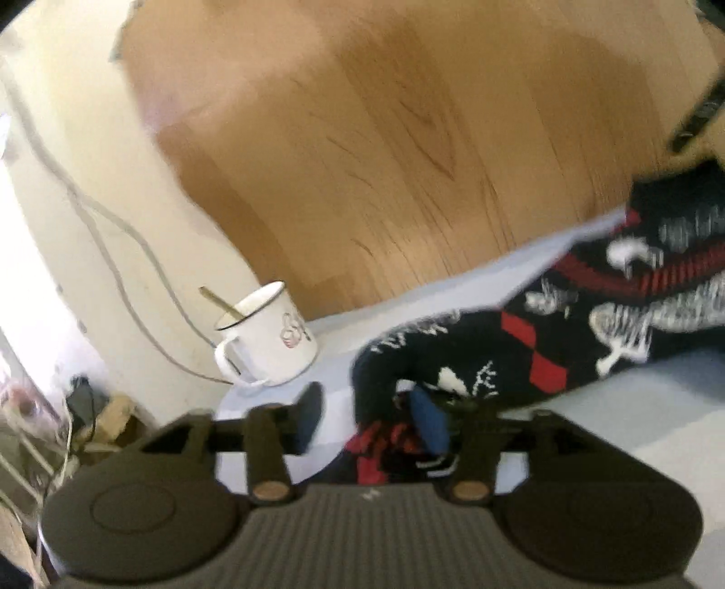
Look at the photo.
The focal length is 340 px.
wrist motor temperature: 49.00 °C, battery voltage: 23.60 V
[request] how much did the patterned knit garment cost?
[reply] i can't tell its price from a photo.
[request] What distance separates the pale table at <634, 393> from the camera (millimetres)? Just the number.
[reply] 105
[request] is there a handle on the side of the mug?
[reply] yes, there is
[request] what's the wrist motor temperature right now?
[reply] the wrist motor is at 49.00 °C.
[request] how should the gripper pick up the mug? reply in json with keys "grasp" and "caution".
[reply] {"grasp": "close gently on the handle or around the body and keep it upright", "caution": "move slowly, it might have liquid inside, and don't bump the thing sticking out of it"}
[request] distance between the white enamel mug at <266, 336> and the pale table at <634, 393> (millimetres)? Just the number.
[reply] 236
